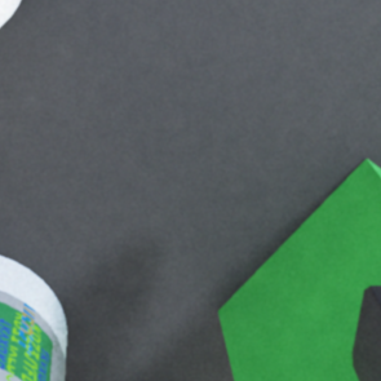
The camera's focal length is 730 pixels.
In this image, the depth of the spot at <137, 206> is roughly 197 mm.
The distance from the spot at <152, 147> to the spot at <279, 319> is 55 mm.
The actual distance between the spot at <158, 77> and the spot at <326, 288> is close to 65 mm.
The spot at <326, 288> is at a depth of 181 mm.
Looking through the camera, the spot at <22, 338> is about 178 mm away.
